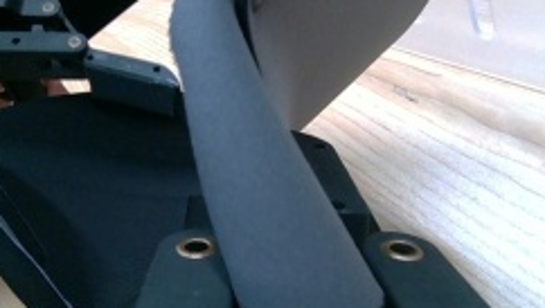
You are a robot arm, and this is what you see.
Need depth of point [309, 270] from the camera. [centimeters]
6.6 centimeters.

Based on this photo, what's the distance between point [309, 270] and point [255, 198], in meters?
0.013 meters.

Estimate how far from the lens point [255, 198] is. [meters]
0.070 meters.

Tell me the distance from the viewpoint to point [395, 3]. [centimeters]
16.4 centimeters.

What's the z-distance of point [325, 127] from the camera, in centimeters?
27.6 centimeters.

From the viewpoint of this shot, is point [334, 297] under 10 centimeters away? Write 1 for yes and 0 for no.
1

